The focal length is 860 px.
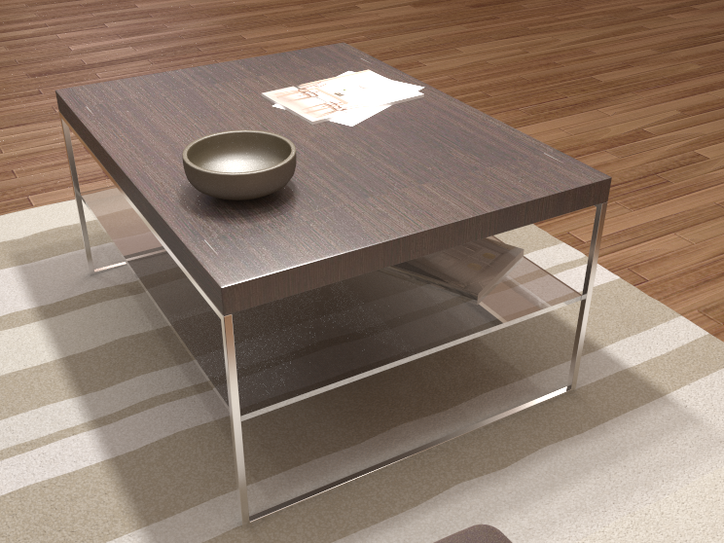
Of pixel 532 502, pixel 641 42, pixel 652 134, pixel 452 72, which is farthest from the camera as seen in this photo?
pixel 641 42

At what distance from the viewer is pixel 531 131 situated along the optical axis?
11.4 ft

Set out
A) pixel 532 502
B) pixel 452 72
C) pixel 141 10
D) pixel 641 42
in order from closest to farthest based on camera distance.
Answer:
pixel 532 502
pixel 452 72
pixel 641 42
pixel 141 10

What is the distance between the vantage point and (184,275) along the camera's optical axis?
6.50 feet

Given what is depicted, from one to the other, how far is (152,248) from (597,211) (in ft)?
3.41

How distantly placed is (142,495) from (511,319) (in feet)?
2.78

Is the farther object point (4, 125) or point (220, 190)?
point (4, 125)

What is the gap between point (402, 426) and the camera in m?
1.93

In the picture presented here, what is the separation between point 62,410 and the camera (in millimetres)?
1974

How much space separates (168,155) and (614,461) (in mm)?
1158

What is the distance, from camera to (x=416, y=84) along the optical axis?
2259 mm

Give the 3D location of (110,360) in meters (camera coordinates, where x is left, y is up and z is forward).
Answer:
(0.63, -0.22, 2.14)

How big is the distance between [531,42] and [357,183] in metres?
3.13

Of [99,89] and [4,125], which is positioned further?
[4,125]

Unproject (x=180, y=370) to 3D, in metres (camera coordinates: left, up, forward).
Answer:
(0.44, -0.24, 2.10)

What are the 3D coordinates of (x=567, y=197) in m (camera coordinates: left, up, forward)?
(-0.41, 0.15, 1.73)

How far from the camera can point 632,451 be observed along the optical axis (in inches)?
73.8

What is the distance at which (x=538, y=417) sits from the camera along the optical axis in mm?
1963

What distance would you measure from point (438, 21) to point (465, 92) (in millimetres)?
1191

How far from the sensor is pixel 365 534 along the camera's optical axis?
1670 mm

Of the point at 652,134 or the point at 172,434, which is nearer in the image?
the point at 172,434

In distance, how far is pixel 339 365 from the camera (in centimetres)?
169

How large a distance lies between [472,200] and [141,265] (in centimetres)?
82
